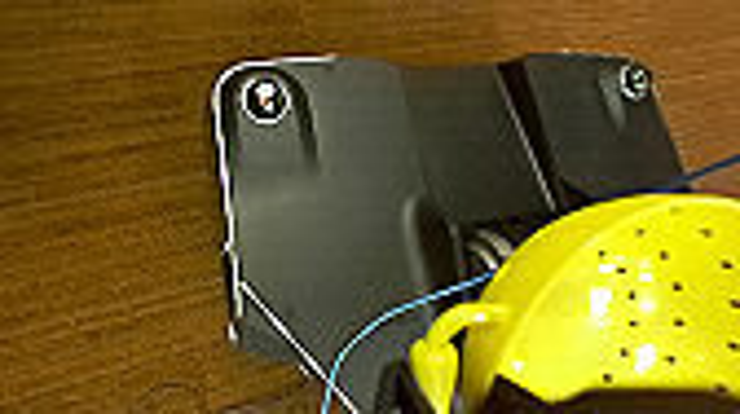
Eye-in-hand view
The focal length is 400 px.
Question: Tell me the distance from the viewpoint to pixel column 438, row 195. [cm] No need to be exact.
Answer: 49 cm

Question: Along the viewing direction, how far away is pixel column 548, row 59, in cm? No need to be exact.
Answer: 57 cm

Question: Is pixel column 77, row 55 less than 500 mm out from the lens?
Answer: no

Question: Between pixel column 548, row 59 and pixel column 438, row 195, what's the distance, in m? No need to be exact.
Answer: 0.28 m

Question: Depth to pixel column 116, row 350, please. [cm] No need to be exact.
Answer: 63 cm

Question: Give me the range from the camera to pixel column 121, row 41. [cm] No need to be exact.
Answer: 69 cm

